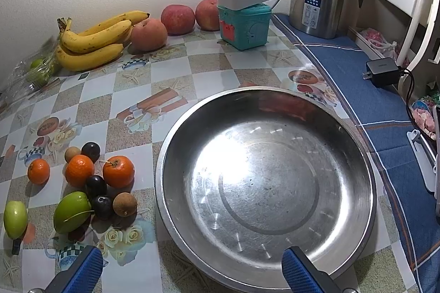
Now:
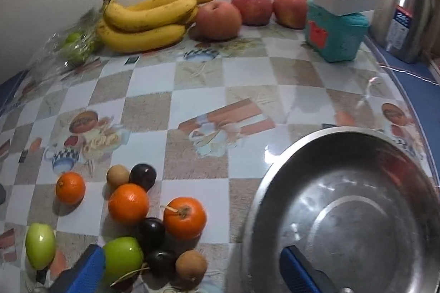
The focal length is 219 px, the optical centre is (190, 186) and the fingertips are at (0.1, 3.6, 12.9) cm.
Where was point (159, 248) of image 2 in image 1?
[101, 195]
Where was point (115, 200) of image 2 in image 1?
[69, 166]
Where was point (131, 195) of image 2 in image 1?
[81, 160]
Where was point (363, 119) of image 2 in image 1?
[267, 85]
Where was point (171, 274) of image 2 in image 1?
[112, 217]
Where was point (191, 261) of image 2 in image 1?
[123, 197]
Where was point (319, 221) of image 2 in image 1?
[227, 161]
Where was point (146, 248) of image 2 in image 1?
[92, 197]
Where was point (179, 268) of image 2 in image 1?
[114, 206]
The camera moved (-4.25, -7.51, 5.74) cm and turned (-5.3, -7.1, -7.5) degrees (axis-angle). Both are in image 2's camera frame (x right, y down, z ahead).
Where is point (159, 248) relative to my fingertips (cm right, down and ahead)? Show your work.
In image 1: (101, 195)
Lens distortion: small
With the camera's turn undone = (101, 195) rotated by (5.3, 7.1, 7.5) degrees = (132, 165)
Disparity in y = 165 − 248 = -83 px
Pixels from centre = 165 − 186 = -21 px
Depth = (focal length × move down − pixels from centre × move ahead) ÷ disparity = (219 × (-7.51) − (-21) × 5.74) ÷ (-83) = (-1644.69 − (-120.54)) ÷ (-83) = -1524.15 ÷ (-83) = 18.4 cm
Right of the camera ≈ -2.7 cm
Down from the camera ≈ 5.4 cm
From the fingertips = (right, down, depth) − fingertips = (-2.7, 5.4, 18.4) − (0.1, 3.6, 12.9) = (-2.8, 1.8, 5.5) cm
Between the fingers? no
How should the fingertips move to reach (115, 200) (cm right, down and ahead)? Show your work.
In image 1: (69, 166)
Lens distortion: too large to triangulate
Depth by eye ≈ 18.5 cm
Right of the camera ≈ -6.6 cm
Down from the camera ≈ 1.2 cm
From the fingertips = (right, down, depth) − fingertips = (-6.6, 1.2, 18.5) − (0.1, 3.6, 12.9) = (-6.7, -2.4, 5.6) cm
Between the fingers? no
